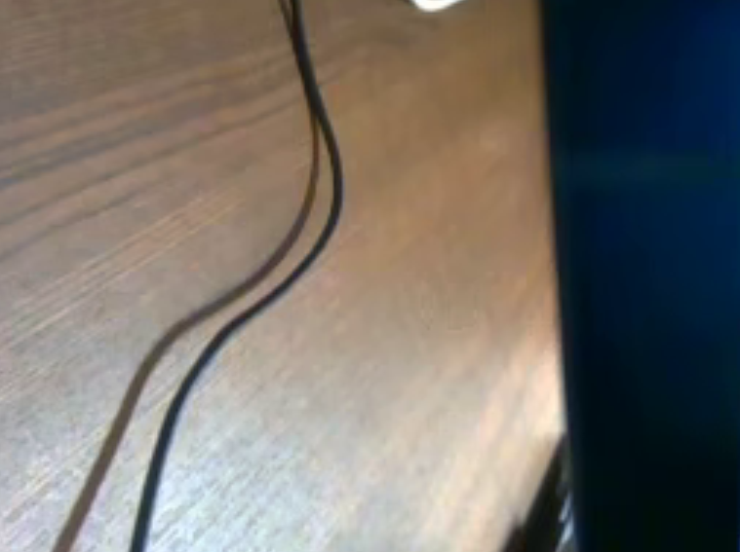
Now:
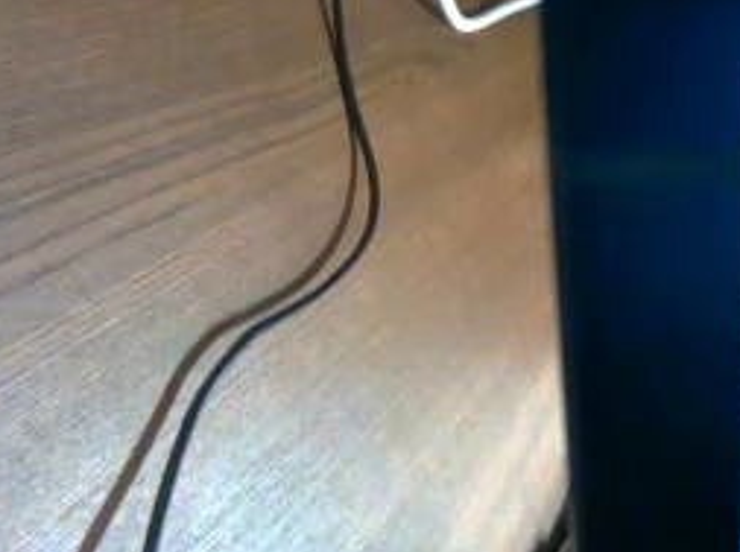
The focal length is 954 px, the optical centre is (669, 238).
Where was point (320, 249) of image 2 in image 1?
[283, 236]
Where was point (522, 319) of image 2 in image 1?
[492, 303]
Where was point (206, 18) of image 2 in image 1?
out of view
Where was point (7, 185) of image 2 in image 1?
out of view
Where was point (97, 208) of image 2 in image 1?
[40, 198]
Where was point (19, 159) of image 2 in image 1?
out of view
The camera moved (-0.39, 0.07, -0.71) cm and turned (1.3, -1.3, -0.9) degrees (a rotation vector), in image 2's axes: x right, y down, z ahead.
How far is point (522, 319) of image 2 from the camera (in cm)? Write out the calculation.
Same point in image 1: (492, 303)
Lens distortion: small
Without the rotation = (492, 303) rotated by (-1.3, 1.3, 0.9) degrees = (513, 322)
Shift in x = 513 - 522 = -9 px, too small to triangulate
Depth ≈ 62.5 cm
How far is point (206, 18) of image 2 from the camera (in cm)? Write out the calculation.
Same point in image 1: out of view, so can't triangulate
Depth ≈ 36.6 cm
